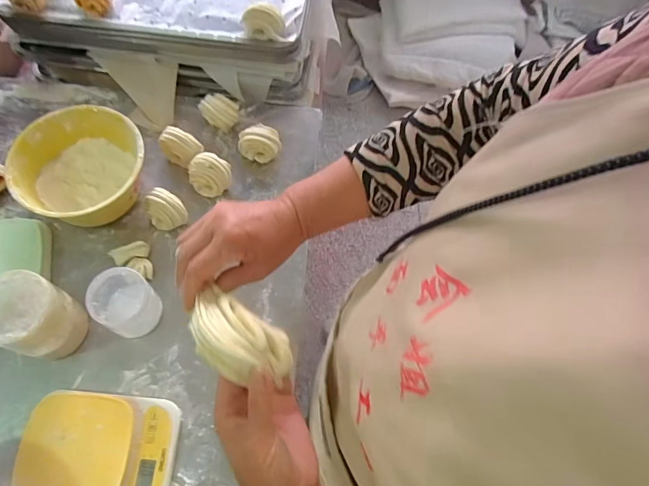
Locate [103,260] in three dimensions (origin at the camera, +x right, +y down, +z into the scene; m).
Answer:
(-0.358, 0.028, 0.632)

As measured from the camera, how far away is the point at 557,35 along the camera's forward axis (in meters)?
1.80

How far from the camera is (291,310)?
2.118ft

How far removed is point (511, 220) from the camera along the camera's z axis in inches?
8.90

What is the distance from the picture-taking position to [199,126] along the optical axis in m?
0.77

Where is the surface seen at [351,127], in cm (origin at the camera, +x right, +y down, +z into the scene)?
(10.5, -48.3, 178.0)

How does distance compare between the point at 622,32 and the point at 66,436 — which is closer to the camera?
the point at 622,32

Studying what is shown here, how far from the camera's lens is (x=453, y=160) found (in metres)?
0.40

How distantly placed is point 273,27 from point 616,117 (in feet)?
2.20

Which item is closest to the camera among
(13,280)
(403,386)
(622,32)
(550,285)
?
(550,285)

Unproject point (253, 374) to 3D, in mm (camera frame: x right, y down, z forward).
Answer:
(-58, 106, 322)

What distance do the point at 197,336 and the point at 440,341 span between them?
0.687ft

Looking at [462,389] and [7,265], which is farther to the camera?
[7,265]

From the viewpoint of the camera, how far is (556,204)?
8.42 inches

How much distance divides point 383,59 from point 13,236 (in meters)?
1.57

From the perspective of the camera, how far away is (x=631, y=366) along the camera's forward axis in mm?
139

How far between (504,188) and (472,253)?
1.48 inches

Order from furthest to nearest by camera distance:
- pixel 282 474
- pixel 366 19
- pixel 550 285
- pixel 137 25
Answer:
pixel 366 19 → pixel 137 25 → pixel 282 474 → pixel 550 285

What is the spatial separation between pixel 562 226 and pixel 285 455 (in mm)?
257

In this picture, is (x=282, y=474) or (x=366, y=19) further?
(x=366, y=19)

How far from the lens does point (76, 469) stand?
18.99 inches

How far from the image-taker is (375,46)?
1800 millimetres

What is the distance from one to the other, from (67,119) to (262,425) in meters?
0.61
